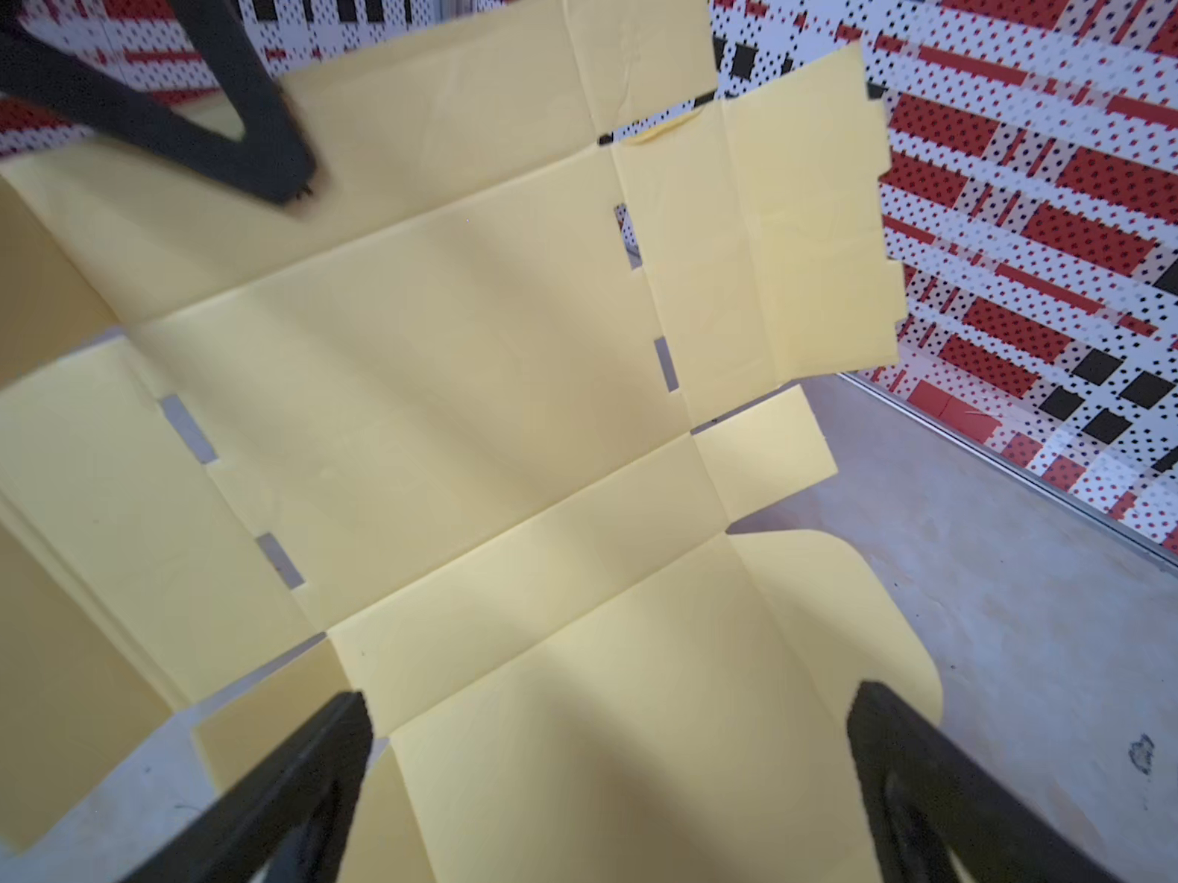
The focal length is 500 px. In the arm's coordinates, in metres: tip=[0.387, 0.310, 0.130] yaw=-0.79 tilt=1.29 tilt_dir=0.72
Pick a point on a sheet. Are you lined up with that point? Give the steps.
Sheet: at (460, 349)
Where the gripper would land, going straight down: (534, 861)
Offset right in the picture ~ -0.044 m
Offset up in the picture ~ 0.099 m
Picture right, in the arm's axes = (cos(yaw), sin(yaw)) = (cos(-0.79), sin(-0.79)) = (0.704, -0.710)
Picture up, in the arm's axes = (-sin(yaw), cos(yaw)) = (0.710, 0.704)
Move = offset right * picture right + offset up * picture up = -0.044 * (0.704, -0.710) + 0.099 * (0.710, 0.704) = (0.039, 0.101) m
Goal = tip + move = (0.387, 0.310) + (0.039, 0.101) = (0.426, 0.411) m
Distance to move = sqrt(0.039**2 + 0.101**2) = 0.108 m
Lined up (within 0.02 m)? 0.108 >= 0.02, so no
